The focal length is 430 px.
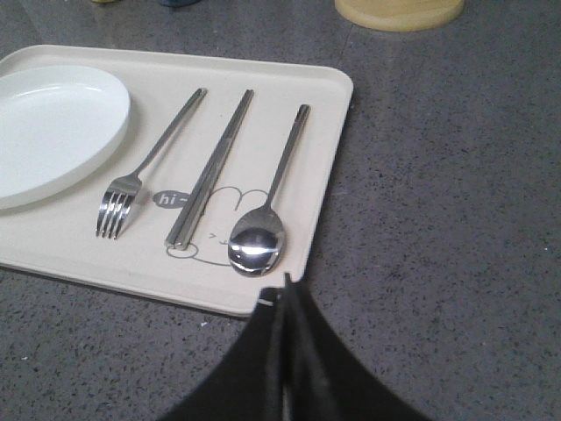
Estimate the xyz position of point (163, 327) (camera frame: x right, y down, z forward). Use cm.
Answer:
(-6.7, 7.5, 25.5)

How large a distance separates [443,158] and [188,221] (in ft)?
0.656

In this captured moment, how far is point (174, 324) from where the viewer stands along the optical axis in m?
0.256

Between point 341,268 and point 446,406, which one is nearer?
point 446,406

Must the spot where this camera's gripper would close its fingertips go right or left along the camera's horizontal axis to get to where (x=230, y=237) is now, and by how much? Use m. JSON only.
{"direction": "left", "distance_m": 0.035}

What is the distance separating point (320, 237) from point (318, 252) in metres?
0.013

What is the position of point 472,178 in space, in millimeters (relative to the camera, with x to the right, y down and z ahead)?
(143, -16, 320)

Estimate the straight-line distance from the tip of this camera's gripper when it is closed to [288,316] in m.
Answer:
0.023

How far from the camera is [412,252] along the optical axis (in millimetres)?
279

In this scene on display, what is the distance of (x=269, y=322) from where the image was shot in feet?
0.301

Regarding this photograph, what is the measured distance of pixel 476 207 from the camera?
301 millimetres

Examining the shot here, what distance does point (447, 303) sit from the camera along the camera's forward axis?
0.832 feet

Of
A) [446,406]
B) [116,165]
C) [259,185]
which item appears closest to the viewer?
[446,406]

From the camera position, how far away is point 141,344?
0.815 feet

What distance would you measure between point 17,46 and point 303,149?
1.257 ft

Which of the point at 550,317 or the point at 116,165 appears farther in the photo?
the point at 116,165

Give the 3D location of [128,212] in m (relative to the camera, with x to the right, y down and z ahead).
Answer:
(-0.108, 0.009, 0.313)

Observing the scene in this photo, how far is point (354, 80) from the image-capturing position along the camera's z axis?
42.0cm

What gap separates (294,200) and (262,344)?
234mm

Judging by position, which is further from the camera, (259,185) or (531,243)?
(259,185)

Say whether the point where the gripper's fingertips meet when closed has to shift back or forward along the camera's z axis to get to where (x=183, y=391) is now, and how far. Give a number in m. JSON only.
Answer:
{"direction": "forward", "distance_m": 0.112}

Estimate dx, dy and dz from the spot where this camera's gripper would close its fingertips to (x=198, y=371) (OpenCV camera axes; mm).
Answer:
(-46, 61, 119)

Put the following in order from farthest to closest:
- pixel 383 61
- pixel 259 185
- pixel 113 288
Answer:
1. pixel 383 61
2. pixel 259 185
3. pixel 113 288

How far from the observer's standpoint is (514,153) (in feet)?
1.101

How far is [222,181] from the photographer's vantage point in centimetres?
33.5

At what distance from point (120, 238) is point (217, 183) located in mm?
81

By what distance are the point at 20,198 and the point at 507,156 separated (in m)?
0.365
